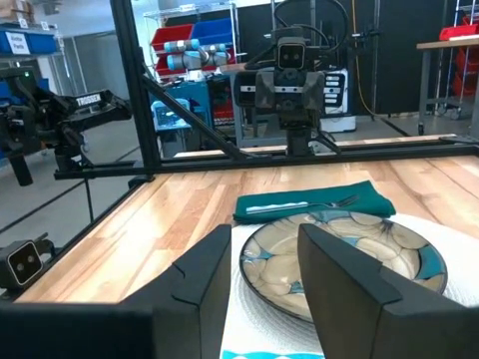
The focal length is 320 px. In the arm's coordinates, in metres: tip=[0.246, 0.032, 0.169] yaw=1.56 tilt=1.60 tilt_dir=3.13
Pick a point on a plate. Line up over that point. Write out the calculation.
Plate: pixel (385, 239)
Spot straight below the gripper: below the image
Error right in the image ~ 0.158 m
Error up in the image ~ 0.255 m
Image right, in the arm's axes = (cos(yaw), sin(yaw)) = (cos(1.56), sin(1.56)) = (0.011, 1.000)
Image up, in the arm's axes = (-sin(yaw), cos(yaw)) = (-1.000, 0.011)
Move = error right * image right + error up * image up = 0.158 * (0.011, 1.000) + 0.255 * (-1.000, 0.011) = (-0.253, 0.161) m
Target = tip + move = (0.246, 0.032) + (-0.253, 0.161) = (-0.007, 0.193) m
Length of the move = sqrt((-0.253)**2 + 0.161**2) = 0.300 m
Lined up already (within 0.02 m)? 0.300 >= 0.02, so no
